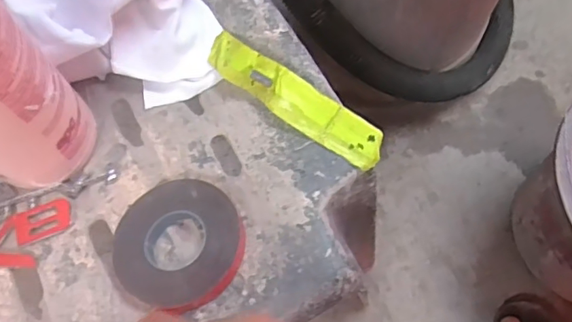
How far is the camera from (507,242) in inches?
28.02

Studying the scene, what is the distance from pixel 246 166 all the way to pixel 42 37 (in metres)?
0.16

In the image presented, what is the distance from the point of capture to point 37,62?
0.950 ft

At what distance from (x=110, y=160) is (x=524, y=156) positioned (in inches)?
23.81

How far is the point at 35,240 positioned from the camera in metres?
0.35

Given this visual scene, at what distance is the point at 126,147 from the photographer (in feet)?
1.24

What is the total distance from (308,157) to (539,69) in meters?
0.61

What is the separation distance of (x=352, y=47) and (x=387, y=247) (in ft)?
0.91

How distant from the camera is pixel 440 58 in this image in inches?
26.86

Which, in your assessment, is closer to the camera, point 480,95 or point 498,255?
point 498,255

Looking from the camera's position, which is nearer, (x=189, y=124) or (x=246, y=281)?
(x=246, y=281)

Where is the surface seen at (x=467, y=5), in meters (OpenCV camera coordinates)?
(0.203, -0.174, 0.580)

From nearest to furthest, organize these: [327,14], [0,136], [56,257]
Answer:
1. [0,136]
2. [56,257]
3. [327,14]

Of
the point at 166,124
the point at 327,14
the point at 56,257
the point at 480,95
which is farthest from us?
the point at 480,95

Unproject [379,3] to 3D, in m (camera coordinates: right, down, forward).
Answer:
(0.103, -0.174, 0.571)

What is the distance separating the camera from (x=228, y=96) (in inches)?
14.76

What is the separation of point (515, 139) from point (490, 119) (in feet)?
0.15

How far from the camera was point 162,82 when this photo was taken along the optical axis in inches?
15.26

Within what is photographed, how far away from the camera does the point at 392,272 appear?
0.71m

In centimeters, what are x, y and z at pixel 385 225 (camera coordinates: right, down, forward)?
(14.1, 9.1, 73.3)

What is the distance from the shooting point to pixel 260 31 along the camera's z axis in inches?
14.88

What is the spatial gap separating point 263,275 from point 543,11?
74.7 centimetres

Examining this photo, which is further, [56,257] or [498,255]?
[498,255]
